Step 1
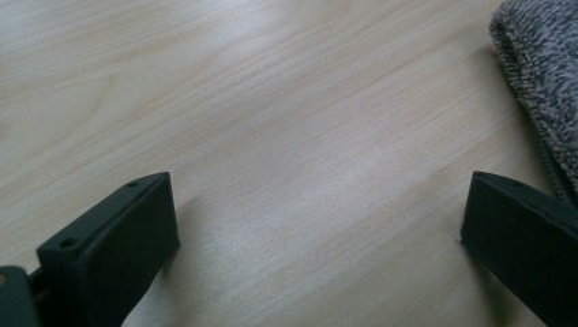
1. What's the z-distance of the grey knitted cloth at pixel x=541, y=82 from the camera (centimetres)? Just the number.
10.6
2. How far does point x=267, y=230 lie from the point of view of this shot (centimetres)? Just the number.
10.1
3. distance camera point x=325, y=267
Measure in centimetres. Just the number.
9.6
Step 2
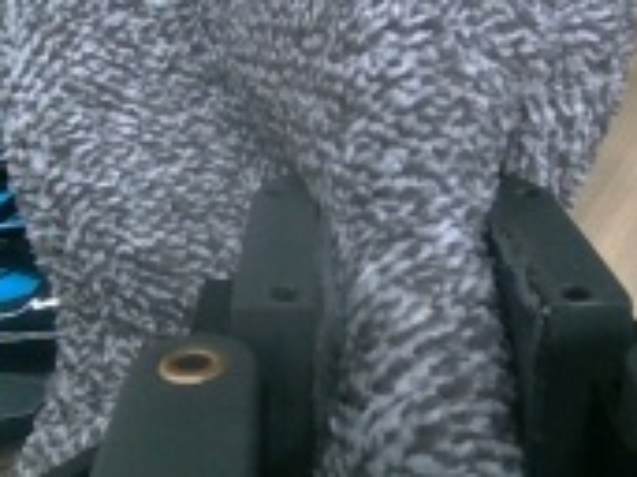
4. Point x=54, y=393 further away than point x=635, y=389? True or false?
true
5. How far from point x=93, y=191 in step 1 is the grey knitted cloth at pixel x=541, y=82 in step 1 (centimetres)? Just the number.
16.7
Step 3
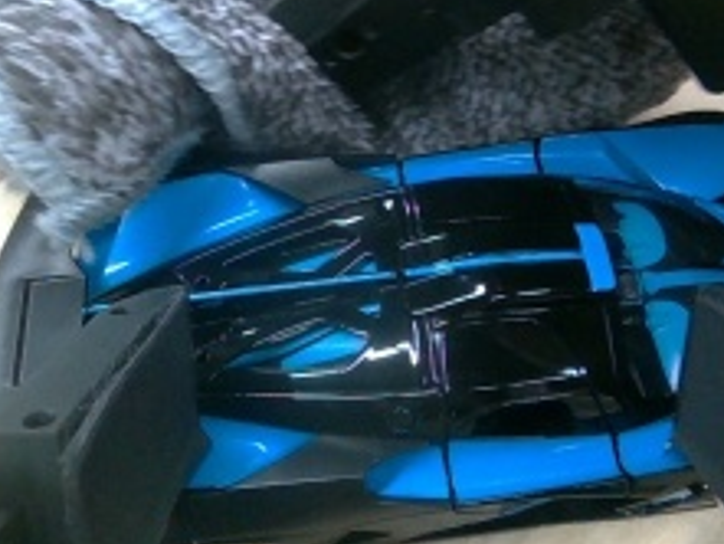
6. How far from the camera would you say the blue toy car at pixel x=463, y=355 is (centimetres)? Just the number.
10.0
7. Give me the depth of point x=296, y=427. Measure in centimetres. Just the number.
10.1
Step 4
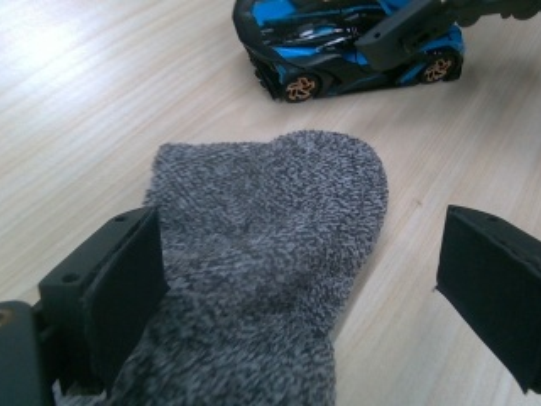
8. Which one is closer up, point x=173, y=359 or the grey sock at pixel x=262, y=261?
point x=173, y=359
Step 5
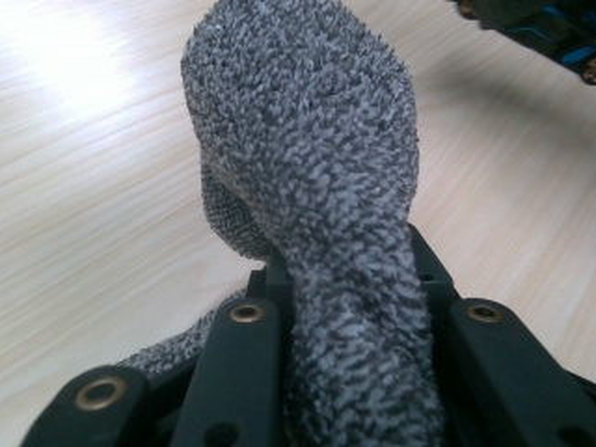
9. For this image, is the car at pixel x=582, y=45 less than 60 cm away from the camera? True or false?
true
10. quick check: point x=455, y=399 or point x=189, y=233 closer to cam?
point x=455, y=399
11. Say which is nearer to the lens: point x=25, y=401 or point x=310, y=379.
point x=310, y=379
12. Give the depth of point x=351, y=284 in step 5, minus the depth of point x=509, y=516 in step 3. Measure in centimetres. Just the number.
-3.4
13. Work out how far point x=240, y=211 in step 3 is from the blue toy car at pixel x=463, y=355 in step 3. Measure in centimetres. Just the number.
4.4
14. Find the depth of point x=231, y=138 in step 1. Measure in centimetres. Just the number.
11.6
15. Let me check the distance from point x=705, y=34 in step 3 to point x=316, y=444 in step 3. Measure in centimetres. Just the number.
8.2
